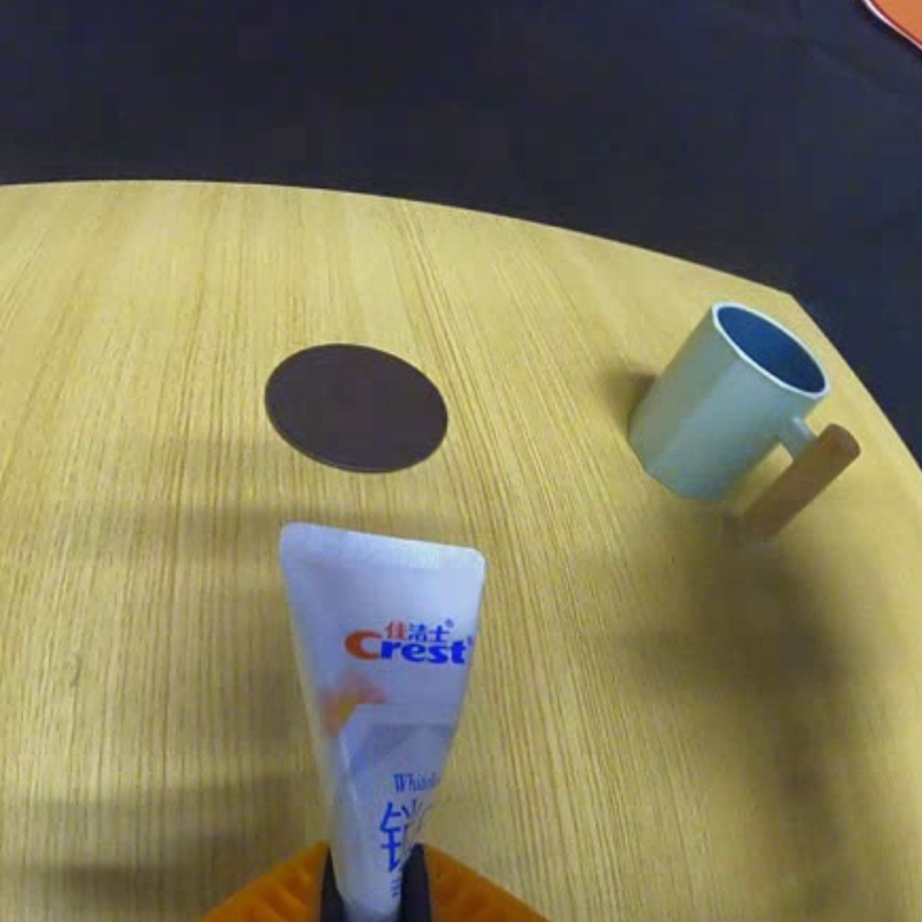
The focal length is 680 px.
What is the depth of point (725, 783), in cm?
29.7
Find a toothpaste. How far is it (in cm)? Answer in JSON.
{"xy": [386, 590], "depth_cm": 14.1}
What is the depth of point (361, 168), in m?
0.571
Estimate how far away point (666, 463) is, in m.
0.403
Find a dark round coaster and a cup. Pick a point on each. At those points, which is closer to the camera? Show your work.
Dark round coaster: at (359, 410), depth ≈ 39.3 cm
Cup: at (725, 405), depth ≈ 34.6 cm
Compare the depths: 34.6 < 39.3
Answer: cup
